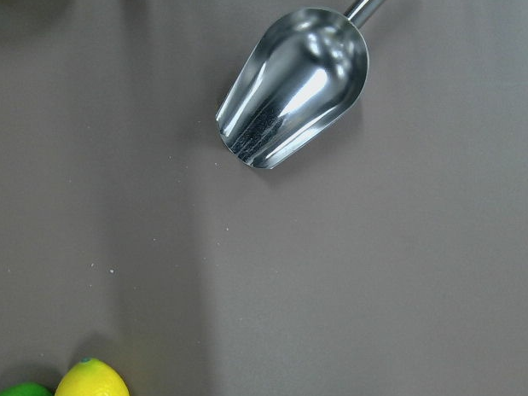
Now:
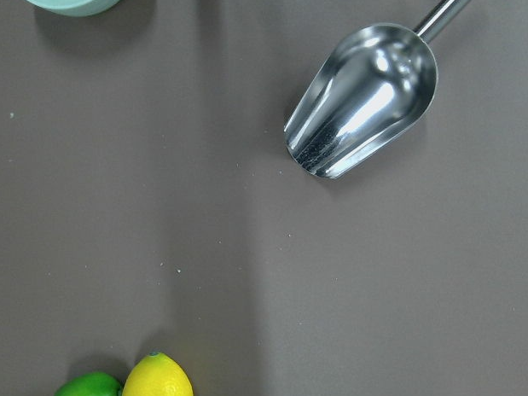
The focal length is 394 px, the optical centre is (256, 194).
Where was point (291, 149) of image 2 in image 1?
[225, 138]
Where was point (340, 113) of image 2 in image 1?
[275, 98]
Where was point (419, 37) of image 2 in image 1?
[349, 21]
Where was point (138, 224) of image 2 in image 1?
[65, 222]
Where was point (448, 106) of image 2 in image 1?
[382, 91]
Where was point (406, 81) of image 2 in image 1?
[340, 66]
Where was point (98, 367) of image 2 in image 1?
[28, 377]
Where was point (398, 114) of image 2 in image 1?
[333, 100]
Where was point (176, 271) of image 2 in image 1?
[109, 272]
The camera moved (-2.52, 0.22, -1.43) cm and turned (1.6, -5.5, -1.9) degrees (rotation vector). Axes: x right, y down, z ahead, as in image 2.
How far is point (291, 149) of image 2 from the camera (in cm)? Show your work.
In image 1: (225, 138)
Lens distortion: small
Corrected for the turn = (225, 138) rotated by (-1.6, 5.5, 1.9) degrees = (265, 149)
Shift in x = 265 - 291 = -26 px
Pixels from centre = 265 - 256 = 9 px
Depth = (focal length * move right - pixels from centre * move ahead) / shift = (394 * (-2.52) - 9 * (-1.43)) / (-26) = (-992.88 - (-12.87)) / (-26) = -980.01 / (-26) = 37.7 cm
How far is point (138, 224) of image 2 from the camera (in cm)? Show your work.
In image 1: (65, 222)
Lens distortion: small
Corrected for the turn = (65, 222) rotated by (-1.6, 5.5, 1.9) degrees = (108, 226)
Shift in x = 108 - 138 = -30 px
Pixels from centre = 108 - 256 = -148 px
Depth = (focal length * move right - pixels from centre * move ahead) / shift = (394 * (-2.52) - (-148) * (-1.43)) / (-30) = (-992.88 - 211.64) / (-30) = -1204.52 / (-30) = 40.2 cm
